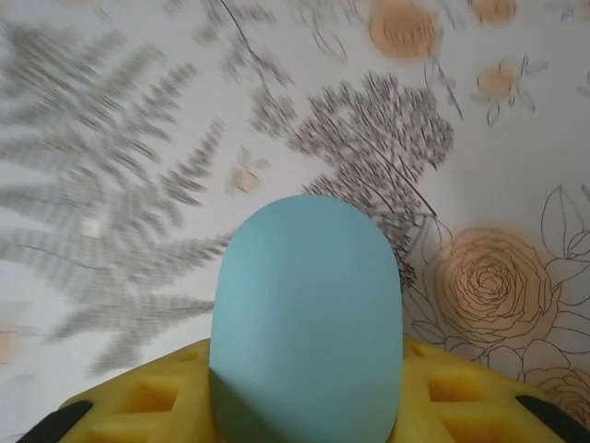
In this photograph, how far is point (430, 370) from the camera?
72mm

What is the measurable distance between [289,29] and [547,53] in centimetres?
10.4

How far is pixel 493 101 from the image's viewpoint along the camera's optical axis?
0.448 ft

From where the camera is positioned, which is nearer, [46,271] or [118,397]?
[118,397]

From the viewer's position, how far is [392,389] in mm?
70

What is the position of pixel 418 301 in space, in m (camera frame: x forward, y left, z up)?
(0.117, -0.039, -0.026)

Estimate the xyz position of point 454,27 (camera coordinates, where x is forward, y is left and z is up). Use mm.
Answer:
(147, -65, 80)

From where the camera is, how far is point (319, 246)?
77mm

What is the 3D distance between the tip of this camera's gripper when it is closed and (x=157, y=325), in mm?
54

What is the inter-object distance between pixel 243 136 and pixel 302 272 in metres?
0.08

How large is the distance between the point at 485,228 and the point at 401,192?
31 mm

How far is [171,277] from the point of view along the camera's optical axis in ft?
0.41

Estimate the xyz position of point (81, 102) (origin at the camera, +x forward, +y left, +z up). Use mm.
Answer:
(145, 88, 48)

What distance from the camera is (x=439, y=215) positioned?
12.5 centimetres

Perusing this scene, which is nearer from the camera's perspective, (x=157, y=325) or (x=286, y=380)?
(x=286, y=380)

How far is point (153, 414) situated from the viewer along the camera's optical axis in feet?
0.19

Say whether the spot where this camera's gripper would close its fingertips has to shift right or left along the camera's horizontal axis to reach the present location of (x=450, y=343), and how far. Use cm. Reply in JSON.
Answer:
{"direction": "right", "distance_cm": 4.7}

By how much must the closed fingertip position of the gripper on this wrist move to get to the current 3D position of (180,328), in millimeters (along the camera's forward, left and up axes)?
(25, 40, 0)

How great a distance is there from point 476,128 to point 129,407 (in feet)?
0.45

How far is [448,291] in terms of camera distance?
118mm

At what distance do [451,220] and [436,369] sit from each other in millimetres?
66

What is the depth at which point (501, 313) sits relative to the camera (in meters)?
0.12

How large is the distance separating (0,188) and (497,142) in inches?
7.40

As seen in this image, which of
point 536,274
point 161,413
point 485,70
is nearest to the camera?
point 161,413

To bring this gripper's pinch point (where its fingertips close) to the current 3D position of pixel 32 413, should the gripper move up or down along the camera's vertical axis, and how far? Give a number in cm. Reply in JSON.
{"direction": "down", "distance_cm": 2.6}

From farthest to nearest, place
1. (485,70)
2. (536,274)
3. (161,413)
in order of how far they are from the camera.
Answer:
(485,70) → (536,274) → (161,413)

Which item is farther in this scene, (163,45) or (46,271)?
(163,45)
